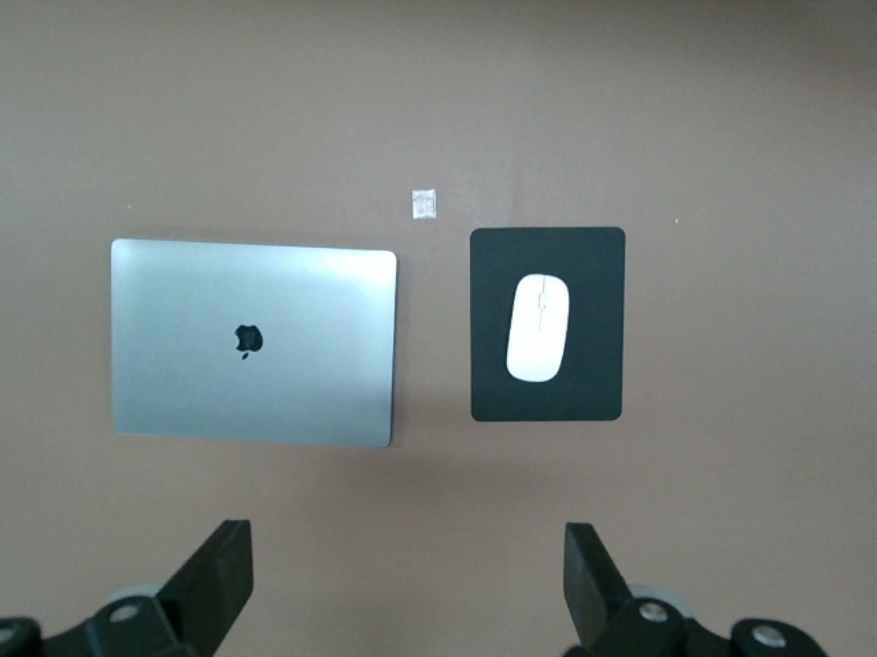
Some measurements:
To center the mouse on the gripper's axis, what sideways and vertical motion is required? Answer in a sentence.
Slide 4.5 inches to the right and 2.1 inches up.

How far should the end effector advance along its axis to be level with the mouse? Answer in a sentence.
I'd say 16.0 inches.

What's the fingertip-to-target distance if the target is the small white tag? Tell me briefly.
Approximately 17.4 inches.

